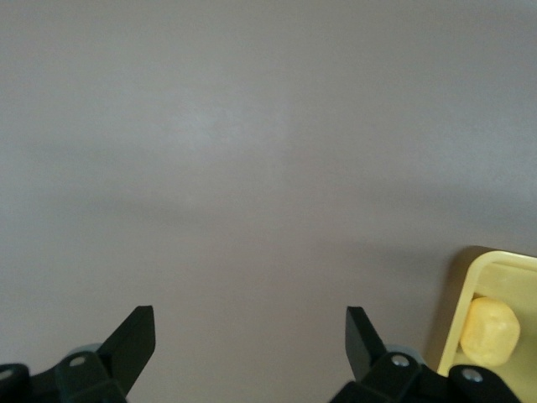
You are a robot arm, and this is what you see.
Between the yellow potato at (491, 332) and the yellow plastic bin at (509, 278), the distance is 0.08 metres.
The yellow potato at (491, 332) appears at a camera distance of 0.42 metres.
